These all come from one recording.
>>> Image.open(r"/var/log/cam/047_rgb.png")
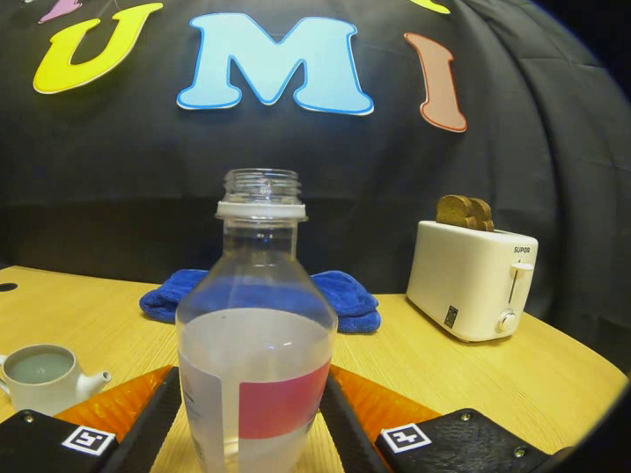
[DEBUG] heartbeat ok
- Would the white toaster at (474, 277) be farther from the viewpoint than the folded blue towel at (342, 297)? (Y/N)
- N
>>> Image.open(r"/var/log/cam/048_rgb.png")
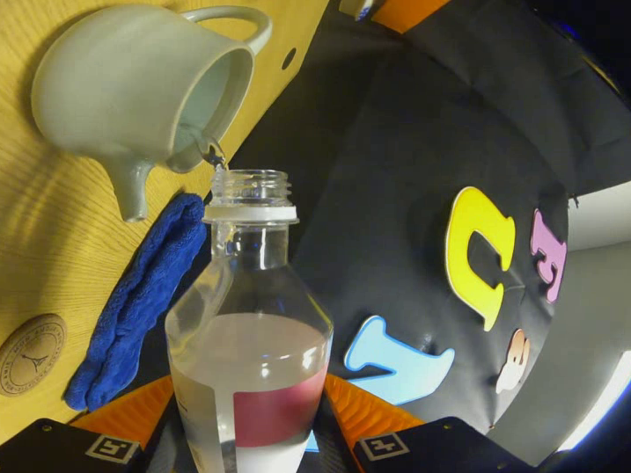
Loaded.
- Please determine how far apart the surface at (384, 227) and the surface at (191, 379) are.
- 458 mm
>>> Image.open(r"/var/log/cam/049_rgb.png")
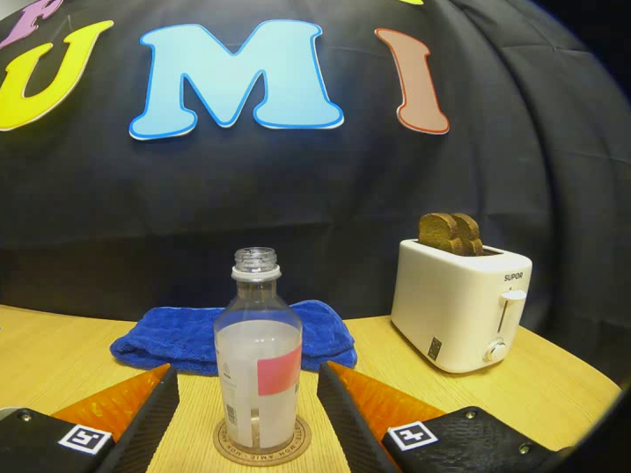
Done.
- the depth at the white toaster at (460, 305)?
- 275 mm
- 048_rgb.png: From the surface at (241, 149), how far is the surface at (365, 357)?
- 468 mm
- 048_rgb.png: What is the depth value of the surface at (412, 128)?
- 572 mm
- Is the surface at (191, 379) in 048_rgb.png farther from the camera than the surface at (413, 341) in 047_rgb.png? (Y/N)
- N
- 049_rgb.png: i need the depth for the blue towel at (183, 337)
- 316 mm
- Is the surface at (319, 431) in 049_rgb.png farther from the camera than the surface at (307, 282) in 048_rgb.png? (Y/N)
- N
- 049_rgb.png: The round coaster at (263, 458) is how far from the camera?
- 159 mm
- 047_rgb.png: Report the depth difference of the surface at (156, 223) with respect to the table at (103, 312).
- 123 mm
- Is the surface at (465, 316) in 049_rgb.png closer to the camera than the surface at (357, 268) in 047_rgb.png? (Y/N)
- Y
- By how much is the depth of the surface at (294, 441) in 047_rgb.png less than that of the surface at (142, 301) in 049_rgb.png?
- 313 mm
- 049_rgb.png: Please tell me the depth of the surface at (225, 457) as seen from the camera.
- 155 mm
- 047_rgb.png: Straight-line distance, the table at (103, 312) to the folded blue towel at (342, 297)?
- 349 mm
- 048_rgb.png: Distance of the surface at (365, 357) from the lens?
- 446 mm
